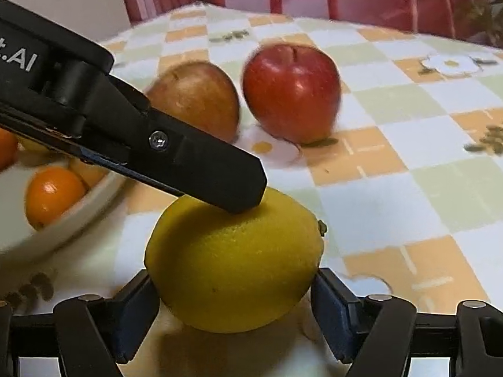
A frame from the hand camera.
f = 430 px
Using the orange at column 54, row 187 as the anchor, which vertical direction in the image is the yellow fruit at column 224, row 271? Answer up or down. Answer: down
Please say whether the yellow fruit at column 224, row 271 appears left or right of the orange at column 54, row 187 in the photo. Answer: right
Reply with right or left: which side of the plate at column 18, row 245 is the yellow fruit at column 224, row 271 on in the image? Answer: right
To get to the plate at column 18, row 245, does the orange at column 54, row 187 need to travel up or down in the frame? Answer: down
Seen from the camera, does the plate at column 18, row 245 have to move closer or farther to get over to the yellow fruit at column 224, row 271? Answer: closer
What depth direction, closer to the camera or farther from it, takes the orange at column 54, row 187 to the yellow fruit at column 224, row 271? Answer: closer
